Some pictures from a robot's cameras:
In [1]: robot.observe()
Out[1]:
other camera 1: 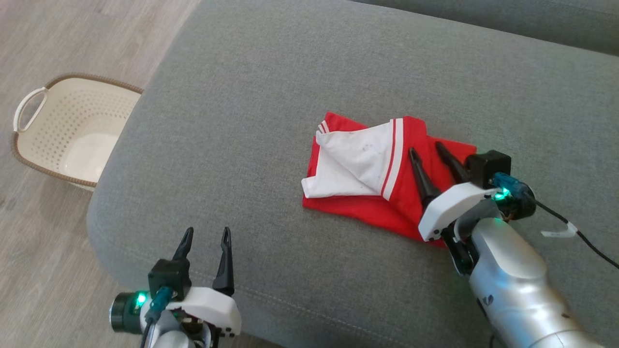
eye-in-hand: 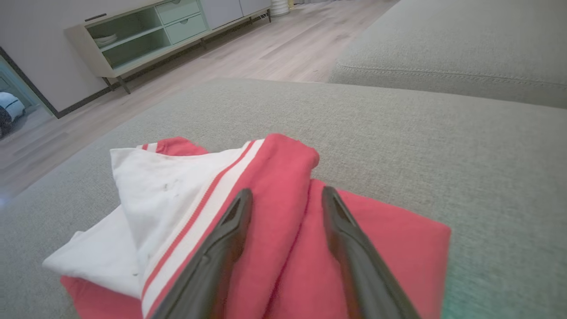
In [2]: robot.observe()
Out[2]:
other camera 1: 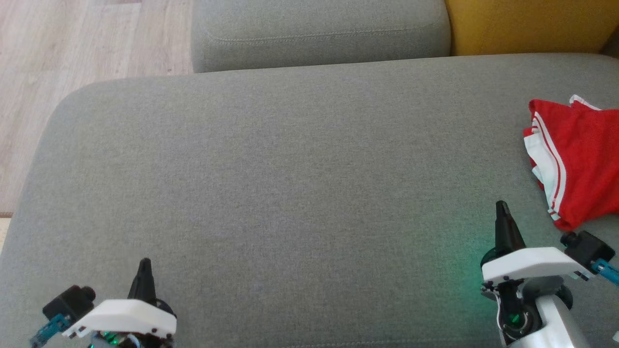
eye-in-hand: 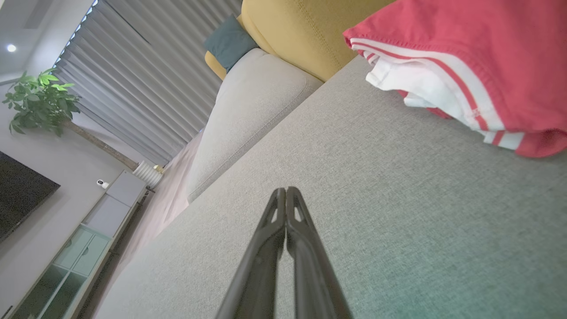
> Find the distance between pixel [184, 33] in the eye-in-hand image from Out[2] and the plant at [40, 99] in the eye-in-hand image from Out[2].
1934 millimeters
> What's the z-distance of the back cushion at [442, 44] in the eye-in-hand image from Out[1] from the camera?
382 millimeters
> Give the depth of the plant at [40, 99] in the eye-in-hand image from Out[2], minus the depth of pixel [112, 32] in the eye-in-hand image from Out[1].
779 millimeters
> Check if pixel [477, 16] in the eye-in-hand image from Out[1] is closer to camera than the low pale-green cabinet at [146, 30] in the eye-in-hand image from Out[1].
yes
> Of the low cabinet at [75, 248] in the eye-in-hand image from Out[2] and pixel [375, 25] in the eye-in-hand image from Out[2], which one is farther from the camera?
the low cabinet at [75, 248] in the eye-in-hand image from Out[2]
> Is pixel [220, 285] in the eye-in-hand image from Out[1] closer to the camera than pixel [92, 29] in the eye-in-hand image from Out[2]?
yes
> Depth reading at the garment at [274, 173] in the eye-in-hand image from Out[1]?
119 millimeters
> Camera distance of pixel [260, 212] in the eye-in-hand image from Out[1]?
101 millimeters
